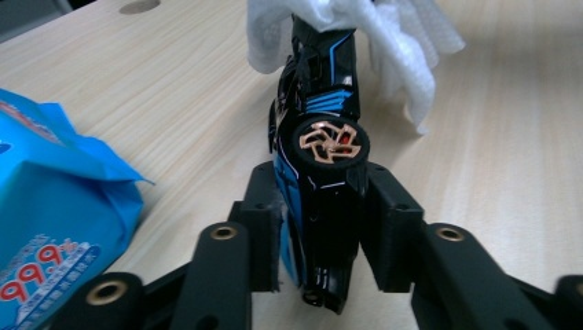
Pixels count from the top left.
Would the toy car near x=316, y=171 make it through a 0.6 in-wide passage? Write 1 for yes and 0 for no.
0
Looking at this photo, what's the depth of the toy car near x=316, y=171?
7.8 cm.
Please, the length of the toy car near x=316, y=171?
8.9 cm.
